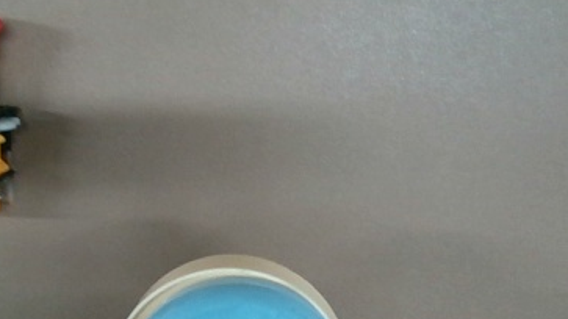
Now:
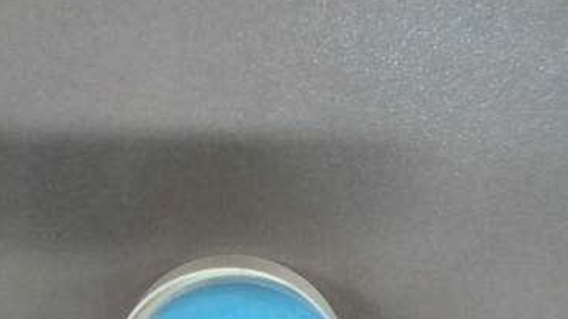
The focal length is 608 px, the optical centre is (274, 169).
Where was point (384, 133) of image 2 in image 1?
[338, 137]
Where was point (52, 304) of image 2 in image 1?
[123, 249]
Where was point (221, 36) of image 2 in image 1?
[233, 75]
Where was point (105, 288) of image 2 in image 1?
[158, 238]
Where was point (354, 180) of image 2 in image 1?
[319, 167]
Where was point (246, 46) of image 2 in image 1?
[249, 81]
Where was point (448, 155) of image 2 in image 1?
[379, 151]
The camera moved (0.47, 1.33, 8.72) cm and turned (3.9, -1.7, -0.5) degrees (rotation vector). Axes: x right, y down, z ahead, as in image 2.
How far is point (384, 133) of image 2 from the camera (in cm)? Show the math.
In image 1: (338, 137)
Lens distortion: small
With the camera's turn undone = (338, 137) rotated by (-3.9, 1.7, 0.5) degrees = (356, 179)
Shift in y = 179 − 133 = 46 px
Pixels from centre = 179 − 169 = 10 px
Depth = (focal length × move down − pixels from centre × move ahead) ÷ shift = (608 × 1.33 − 10 × 8.72) ÷ 46 = (808.64 − 87.2) ÷ 46 = 721.44 ÷ 46 = 15.7 cm
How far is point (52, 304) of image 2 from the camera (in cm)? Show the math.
In image 1: (123, 249)
Lens distortion: small
With the camera's turn undone = (123, 249) rotated by (-3.9, 1.7, 0.5) degrees = (140, 290)
Shift in x = 140 − 52 = 88 px
Pixels from centre = 140 − 274 = -134 px
Depth = (focal length × move right − pixels from centre × move ahead) ÷ shift = (608 × 0.47 − (-134) × 8.72) ÷ 88 = (285.76 − (-1168.48)) ÷ 88 = 1454.24 ÷ 88 = 16.5 cm
